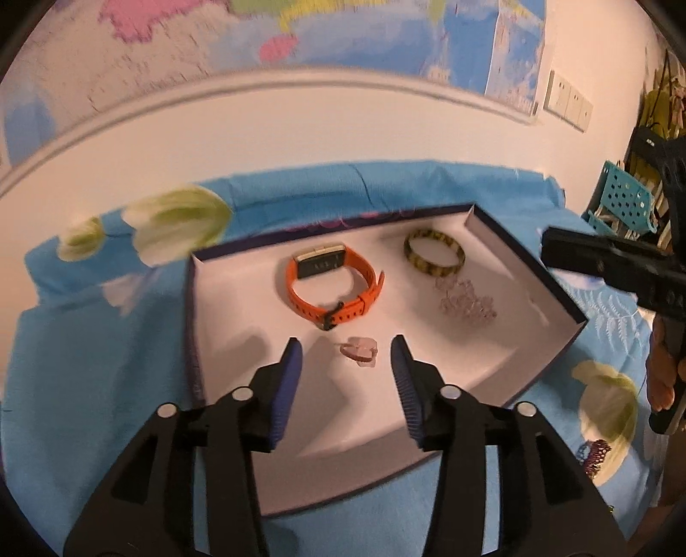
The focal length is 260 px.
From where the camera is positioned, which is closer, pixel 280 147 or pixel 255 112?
pixel 255 112

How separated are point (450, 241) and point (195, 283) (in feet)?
0.777

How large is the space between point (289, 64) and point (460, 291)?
0.867 ft

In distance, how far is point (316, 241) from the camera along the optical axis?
0.728ft

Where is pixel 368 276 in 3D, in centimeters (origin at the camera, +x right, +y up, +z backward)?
(1.8, 0.0, -20.1)

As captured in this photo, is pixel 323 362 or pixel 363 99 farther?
pixel 363 99

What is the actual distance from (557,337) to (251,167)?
0.349m

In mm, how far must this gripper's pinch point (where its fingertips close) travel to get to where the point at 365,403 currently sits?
45

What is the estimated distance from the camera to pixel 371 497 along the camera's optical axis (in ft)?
0.341

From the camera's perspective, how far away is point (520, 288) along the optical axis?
22.5 centimetres

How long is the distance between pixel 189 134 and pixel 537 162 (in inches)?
23.00

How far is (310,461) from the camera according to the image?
0.116 metres

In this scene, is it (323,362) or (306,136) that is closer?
(323,362)

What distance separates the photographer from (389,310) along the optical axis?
19.4 cm

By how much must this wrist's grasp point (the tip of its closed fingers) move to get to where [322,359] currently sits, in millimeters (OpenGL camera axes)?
(-14, -18, -31)

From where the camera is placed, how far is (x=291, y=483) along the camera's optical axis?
105mm

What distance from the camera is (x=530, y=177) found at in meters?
0.393

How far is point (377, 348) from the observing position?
170 millimetres

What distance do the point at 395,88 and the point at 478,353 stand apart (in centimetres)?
27.7

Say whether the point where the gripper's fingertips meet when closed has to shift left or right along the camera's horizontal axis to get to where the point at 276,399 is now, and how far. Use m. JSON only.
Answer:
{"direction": "left", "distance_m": 0.022}

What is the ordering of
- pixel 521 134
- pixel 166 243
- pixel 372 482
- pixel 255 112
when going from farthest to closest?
pixel 521 134 → pixel 166 243 → pixel 255 112 → pixel 372 482

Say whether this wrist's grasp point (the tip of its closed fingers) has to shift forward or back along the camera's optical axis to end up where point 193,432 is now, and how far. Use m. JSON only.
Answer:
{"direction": "back", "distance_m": 0.068}

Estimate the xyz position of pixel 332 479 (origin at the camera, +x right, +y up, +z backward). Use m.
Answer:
(-0.007, -0.107, -0.109)

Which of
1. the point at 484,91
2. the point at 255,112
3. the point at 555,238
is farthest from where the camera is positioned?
the point at 484,91

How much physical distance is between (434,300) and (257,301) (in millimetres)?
138

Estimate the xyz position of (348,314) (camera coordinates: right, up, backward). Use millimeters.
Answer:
(2, -26, -176)

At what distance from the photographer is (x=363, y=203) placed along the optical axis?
29.2cm
